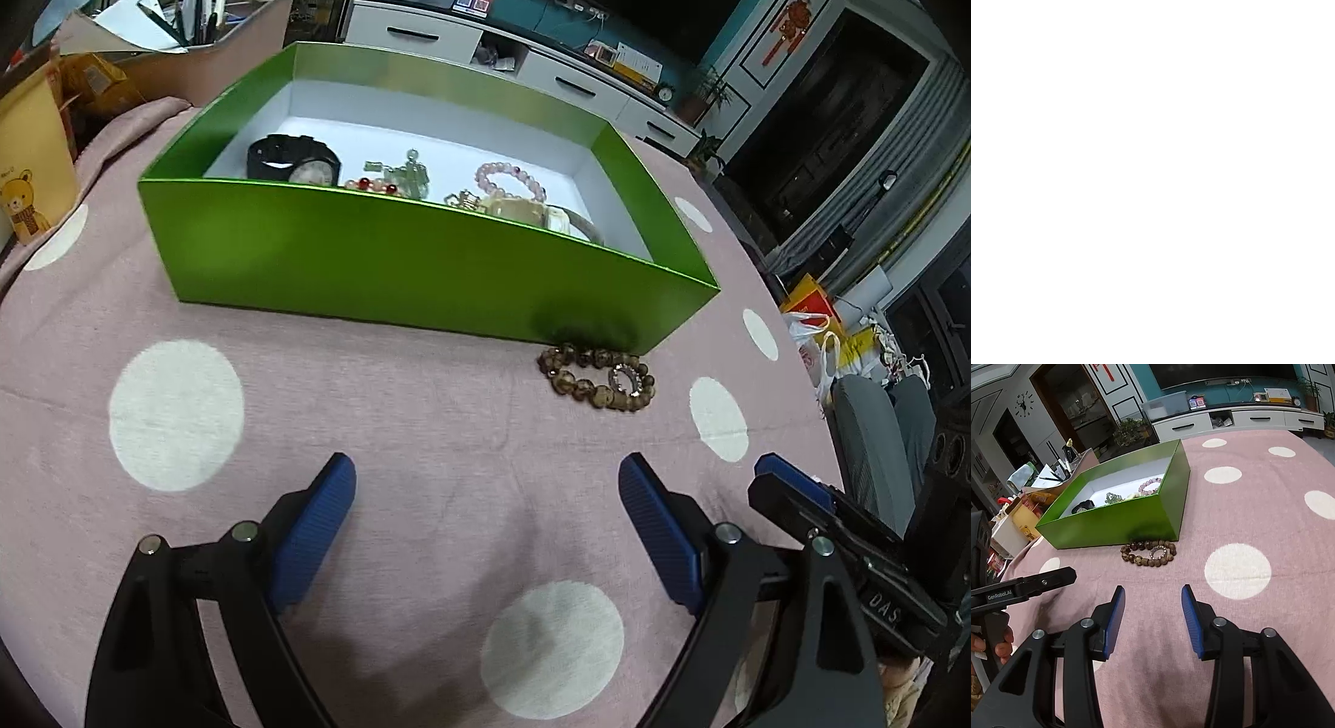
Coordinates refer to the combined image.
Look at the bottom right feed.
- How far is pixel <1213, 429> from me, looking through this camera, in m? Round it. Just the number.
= 1.39
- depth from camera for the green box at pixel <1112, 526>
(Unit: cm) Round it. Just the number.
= 23
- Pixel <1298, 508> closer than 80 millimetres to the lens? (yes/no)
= no
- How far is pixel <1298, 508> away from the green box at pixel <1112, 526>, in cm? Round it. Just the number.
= 26
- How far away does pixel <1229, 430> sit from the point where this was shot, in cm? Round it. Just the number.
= 135
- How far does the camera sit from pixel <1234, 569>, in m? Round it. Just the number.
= 0.17
